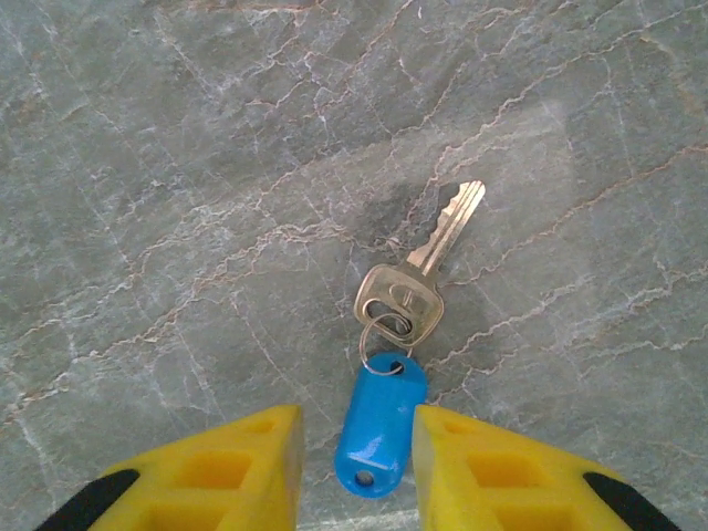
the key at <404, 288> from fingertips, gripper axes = Right 1.3 cm, then up 0.9 cm, then forward 4.4 cm
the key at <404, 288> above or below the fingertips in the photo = Above
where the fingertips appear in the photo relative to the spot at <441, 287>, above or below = Below
